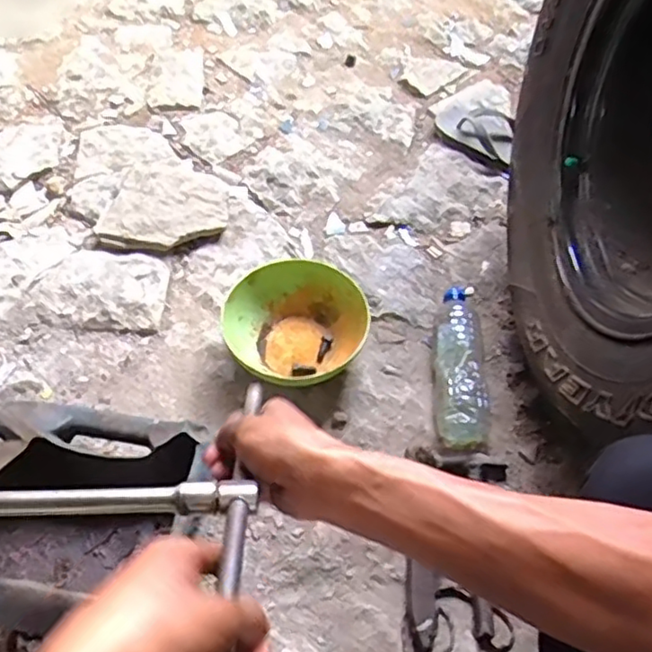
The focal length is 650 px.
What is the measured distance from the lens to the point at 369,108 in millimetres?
1195

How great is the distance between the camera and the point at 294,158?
112.7 cm

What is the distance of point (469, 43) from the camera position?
1.343 metres

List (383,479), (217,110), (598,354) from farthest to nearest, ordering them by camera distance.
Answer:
(217,110)
(598,354)
(383,479)

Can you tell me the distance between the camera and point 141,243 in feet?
3.181

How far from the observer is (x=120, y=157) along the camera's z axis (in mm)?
1096

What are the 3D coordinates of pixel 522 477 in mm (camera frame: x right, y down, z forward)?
(241, 186, 799)

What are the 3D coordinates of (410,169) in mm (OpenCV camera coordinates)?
(147, -272, 1127)

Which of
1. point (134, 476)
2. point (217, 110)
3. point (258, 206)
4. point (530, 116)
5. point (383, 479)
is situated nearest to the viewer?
point (383, 479)

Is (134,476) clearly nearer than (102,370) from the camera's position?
Yes

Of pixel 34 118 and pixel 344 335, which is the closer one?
pixel 344 335

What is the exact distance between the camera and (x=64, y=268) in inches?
36.96

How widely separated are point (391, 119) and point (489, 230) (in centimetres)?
29.7

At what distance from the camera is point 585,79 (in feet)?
2.373

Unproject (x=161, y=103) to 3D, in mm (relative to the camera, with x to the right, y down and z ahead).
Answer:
(-299, -404, 1180)

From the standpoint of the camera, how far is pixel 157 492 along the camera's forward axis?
0.429 m

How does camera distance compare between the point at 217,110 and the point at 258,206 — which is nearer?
the point at 258,206

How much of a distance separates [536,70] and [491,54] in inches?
21.90

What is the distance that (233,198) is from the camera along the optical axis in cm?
106.2

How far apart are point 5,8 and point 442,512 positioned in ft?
4.448

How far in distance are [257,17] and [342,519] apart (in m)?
1.217

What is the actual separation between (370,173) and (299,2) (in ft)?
1.673

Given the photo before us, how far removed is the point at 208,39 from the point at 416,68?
422mm
